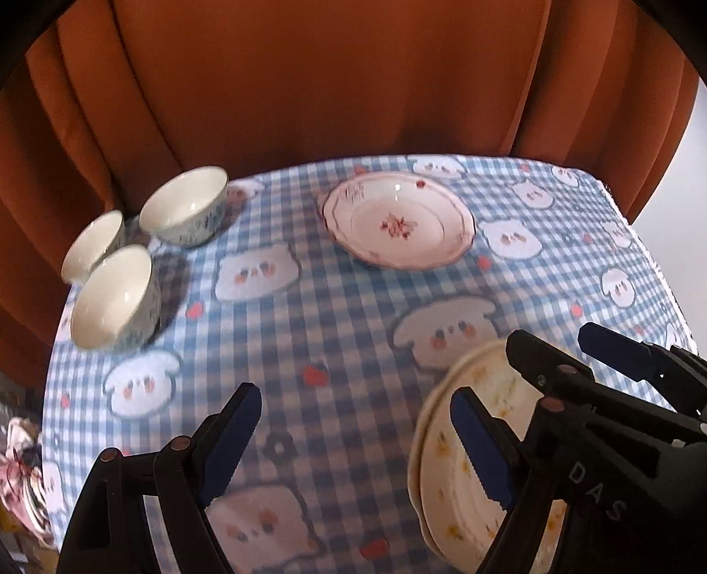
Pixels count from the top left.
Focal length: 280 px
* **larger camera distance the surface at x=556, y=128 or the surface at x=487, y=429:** surface at x=556, y=128
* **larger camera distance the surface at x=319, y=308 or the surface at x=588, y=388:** surface at x=319, y=308
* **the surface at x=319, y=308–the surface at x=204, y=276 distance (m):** 0.149
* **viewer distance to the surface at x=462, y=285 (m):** 0.291
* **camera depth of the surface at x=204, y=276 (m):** 0.298
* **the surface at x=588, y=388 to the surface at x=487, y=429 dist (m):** 0.040
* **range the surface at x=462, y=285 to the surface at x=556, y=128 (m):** 0.478
